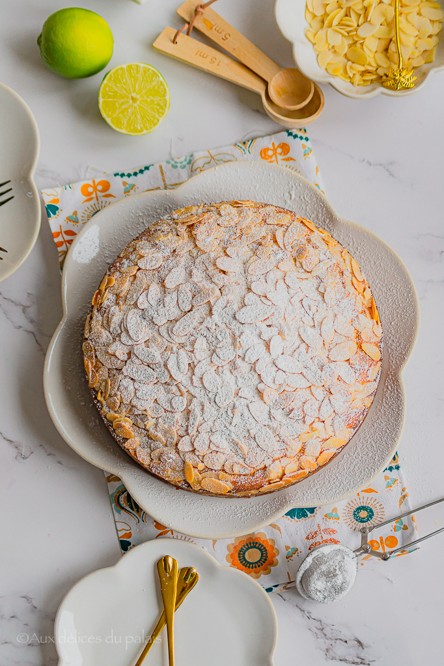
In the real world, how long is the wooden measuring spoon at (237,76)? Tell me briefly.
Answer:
About 14.1 centimeters, I think.
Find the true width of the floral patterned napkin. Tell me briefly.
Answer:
22.2 centimeters
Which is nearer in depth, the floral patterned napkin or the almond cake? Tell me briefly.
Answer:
The almond cake, by the look of it.
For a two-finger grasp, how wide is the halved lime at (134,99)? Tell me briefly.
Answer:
Approximately 5.5 centimeters.
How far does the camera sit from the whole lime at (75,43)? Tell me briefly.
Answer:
It's roughly 47.1 centimeters from the lens.
